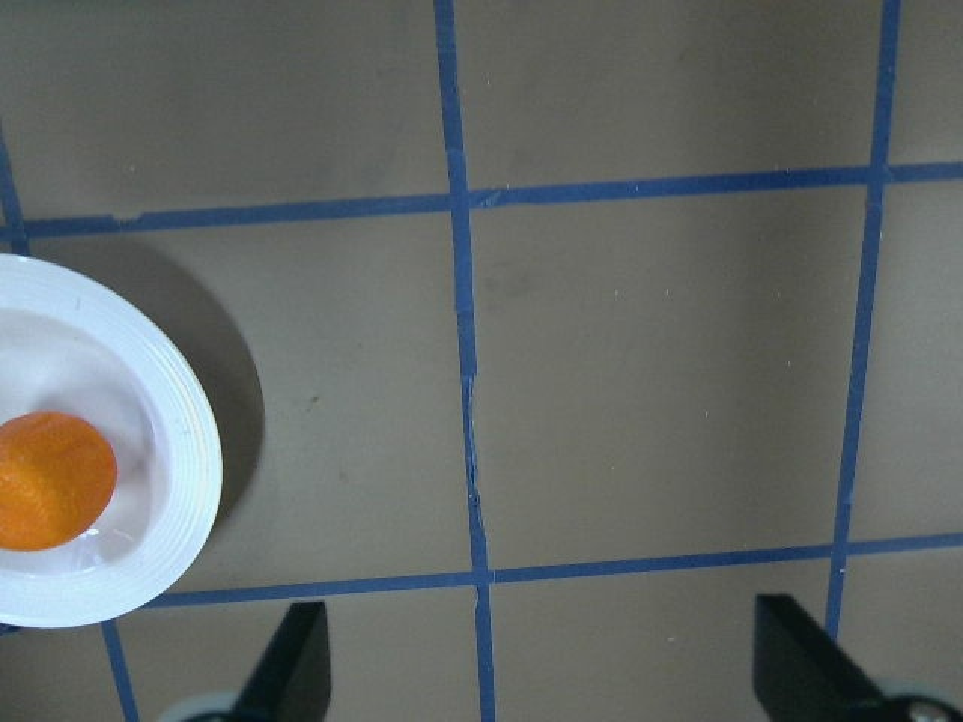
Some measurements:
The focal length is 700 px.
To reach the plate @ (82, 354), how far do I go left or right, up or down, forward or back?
left 23.9 centimetres / up 3.6 centimetres / forward 23.7 centimetres
